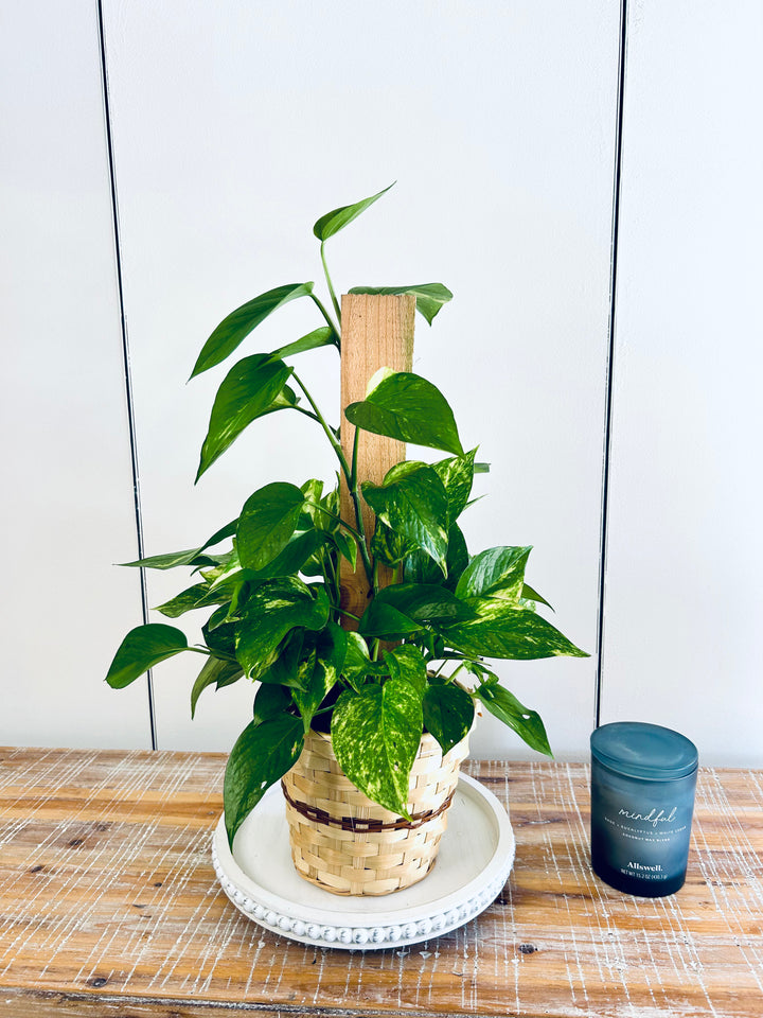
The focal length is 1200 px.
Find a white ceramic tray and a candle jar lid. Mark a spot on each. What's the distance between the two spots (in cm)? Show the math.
White ceramic tray: at (369, 916), depth ~ 100.5 cm
Candle jar lid: at (643, 751), depth ~ 108.1 cm
Offset across the image ~ 27.5 cm
Depth offset = 108.1 - 100.5 = 7.6 cm
Total distance = sqrt(offset across the image**2 + depth offset**2) = sqrt(27.5**2 + 7.6**2) = 28.5 cm
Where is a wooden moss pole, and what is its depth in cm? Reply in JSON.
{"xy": [359, 364], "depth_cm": 102.3}
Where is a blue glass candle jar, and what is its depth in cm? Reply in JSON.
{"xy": [641, 806], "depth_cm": 105.9}
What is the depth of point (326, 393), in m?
1.330
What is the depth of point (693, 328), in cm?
127.8
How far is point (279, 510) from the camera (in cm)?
92.3
